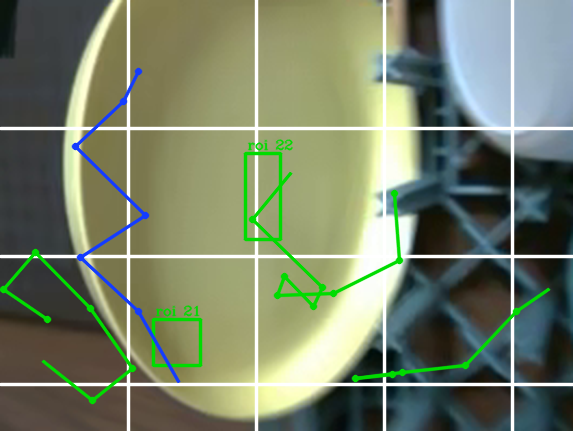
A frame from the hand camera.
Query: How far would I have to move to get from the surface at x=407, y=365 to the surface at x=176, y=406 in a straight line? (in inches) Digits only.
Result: 6.7
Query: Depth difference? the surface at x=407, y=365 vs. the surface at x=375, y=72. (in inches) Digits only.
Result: 1.9
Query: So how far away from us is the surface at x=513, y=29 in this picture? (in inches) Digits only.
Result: 9.4
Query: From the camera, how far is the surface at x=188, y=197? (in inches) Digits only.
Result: 10.2
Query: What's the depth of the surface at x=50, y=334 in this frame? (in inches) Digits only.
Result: 19.2
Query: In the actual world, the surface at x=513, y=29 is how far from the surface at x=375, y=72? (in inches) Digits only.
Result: 3.3
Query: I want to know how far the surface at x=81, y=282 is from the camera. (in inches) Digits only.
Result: 18.3
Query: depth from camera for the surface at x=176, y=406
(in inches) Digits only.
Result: 17.8
